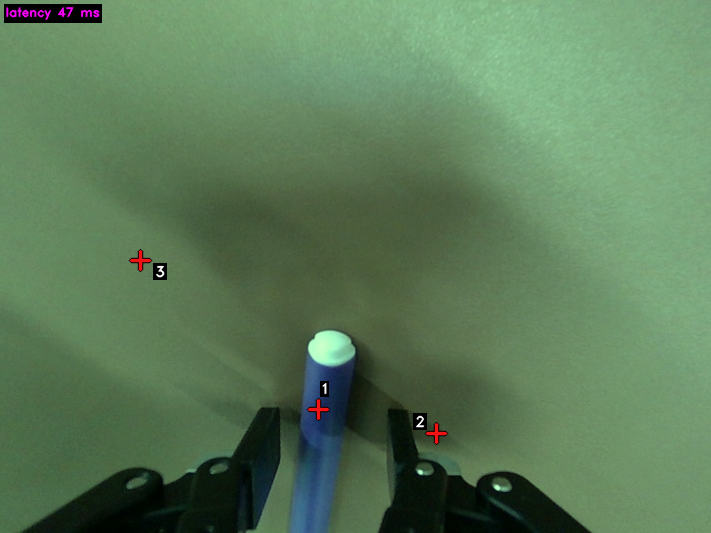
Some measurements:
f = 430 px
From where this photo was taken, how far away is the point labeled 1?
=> 14.4 cm
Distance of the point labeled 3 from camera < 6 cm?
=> No
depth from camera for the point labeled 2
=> 15.9 cm
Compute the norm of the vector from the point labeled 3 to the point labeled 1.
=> 7.7 cm
